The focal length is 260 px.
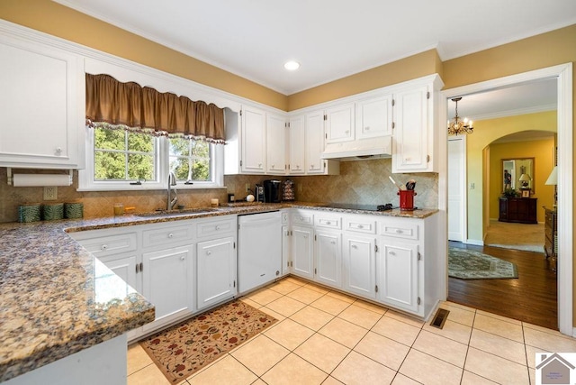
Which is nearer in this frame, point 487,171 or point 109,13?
point 109,13

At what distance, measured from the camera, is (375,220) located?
260cm

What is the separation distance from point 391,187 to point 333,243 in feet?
3.36

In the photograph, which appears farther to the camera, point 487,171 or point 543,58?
point 487,171

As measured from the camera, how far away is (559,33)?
2232mm

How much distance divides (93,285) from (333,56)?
2955 millimetres

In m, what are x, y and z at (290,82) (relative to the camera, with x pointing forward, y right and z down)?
(3.55, 0.03, -1.52)

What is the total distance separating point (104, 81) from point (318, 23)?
6.26 feet

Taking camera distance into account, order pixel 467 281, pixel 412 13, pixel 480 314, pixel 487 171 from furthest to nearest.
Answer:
pixel 487 171
pixel 467 281
pixel 480 314
pixel 412 13

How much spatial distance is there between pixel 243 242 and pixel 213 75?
1.94 m

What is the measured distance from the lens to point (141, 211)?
259 centimetres

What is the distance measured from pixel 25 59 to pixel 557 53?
13.8ft

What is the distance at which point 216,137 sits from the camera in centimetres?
308

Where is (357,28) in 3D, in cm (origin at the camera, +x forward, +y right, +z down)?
(233, 63, -149)

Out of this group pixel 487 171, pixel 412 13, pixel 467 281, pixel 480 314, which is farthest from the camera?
pixel 487 171

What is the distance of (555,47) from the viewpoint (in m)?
2.25

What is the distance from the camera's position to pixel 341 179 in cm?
363

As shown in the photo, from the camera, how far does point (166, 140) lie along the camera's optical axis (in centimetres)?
281

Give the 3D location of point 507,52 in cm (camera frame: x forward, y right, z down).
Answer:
(247, 211, -134)

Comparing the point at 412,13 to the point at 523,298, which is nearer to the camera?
the point at 412,13

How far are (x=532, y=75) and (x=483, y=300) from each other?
227 cm

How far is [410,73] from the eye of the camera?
2.73 metres

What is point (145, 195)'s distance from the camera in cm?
263
